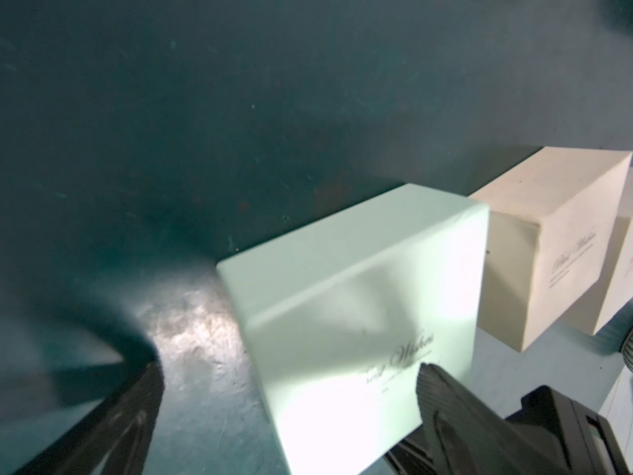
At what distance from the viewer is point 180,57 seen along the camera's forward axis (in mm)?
66

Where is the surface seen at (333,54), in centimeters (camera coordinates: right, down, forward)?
(0.5, -5.7, 8.8)

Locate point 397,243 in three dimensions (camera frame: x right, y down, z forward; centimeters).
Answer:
(2.3, 0.1, 8.1)

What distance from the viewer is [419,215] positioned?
0.09m

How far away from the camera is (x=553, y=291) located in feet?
0.49

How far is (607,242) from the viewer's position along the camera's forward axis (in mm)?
167

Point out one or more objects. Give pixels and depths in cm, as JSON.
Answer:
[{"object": "mint-green jewelry box", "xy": [359, 287], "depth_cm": 7.6}]

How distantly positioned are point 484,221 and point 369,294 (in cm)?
5.0

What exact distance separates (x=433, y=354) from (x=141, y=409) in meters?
0.10

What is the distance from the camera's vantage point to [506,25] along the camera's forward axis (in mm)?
124

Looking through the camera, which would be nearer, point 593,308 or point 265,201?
point 265,201

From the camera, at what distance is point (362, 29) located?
9.0 centimetres

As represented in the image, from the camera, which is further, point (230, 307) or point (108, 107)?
point (230, 307)

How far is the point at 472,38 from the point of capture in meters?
0.12

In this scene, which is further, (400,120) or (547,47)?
(547,47)

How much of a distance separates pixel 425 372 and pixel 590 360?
1.576 feet

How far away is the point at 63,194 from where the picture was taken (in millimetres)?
62

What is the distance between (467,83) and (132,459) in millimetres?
181
